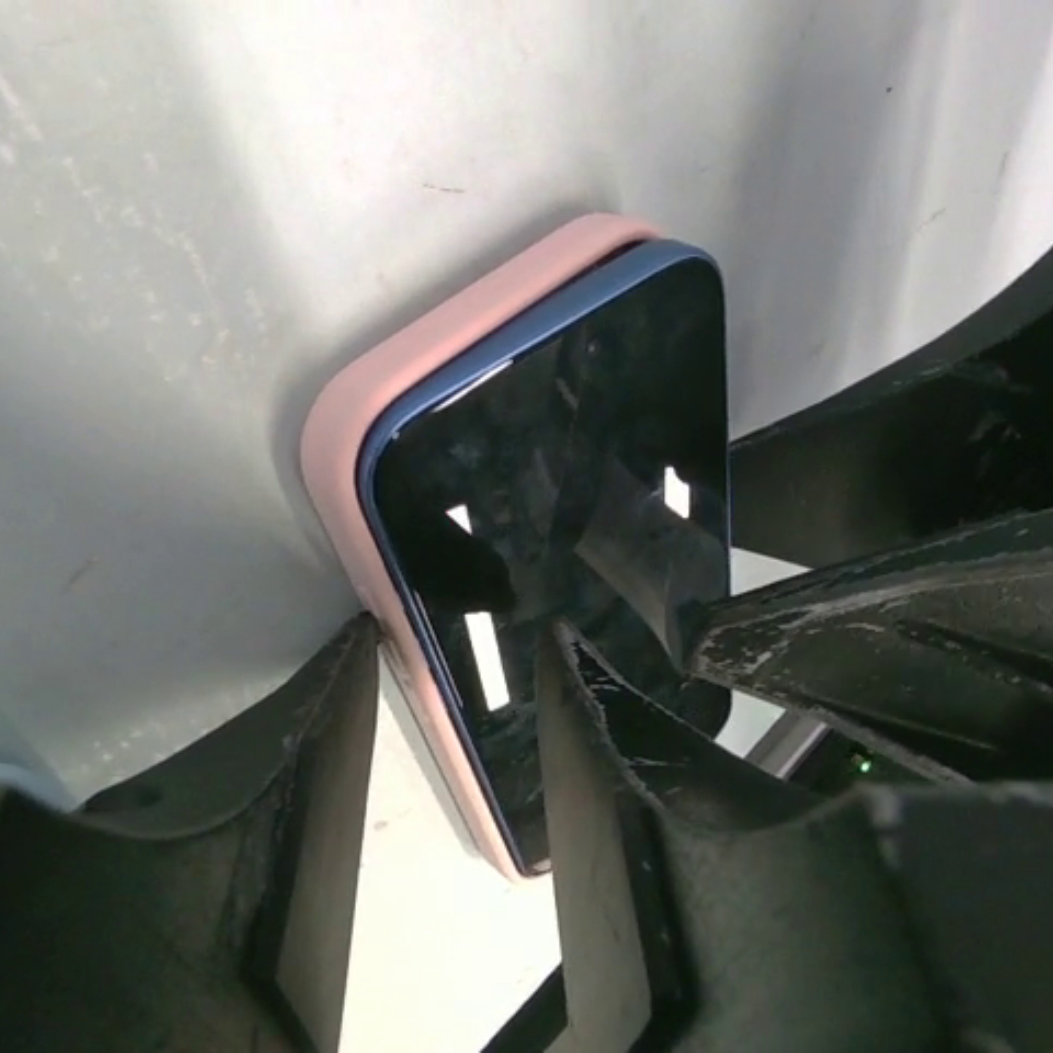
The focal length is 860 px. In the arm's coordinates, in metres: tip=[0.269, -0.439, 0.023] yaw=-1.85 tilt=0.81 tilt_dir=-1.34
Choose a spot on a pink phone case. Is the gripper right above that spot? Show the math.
Pink phone case: pixel (398, 363)
Spot straight below the gripper: (451, 635)
Error right in the picture ≈ -0.006 m
Error up in the picture ≈ 0.049 m
Picture right, in the arm's axes = (cos(yaw), sin(yaw)) = (cos(-1.85), sin(-1.85)) = (-0.276, -0.961)
Picture up, in the arm's axes = (-sin(yaw), cos(yaw)) = (0.961, -0.276)
Move = error right × picture right + error up × picture up = -0.006 × (-0.276, -0.961) + 0.049 × (0.961, -0.276) = (0.049, -0.008) m
New position = tip + move = (0.269, -0.439) + (0.049, -0.008) = (0.318, -0.447) m
Length of the move = √(0.049² + (-0.008)²) = 0.050 m
Lined up (within 0.02 m)? 0.050 ≥ 0.02, so no
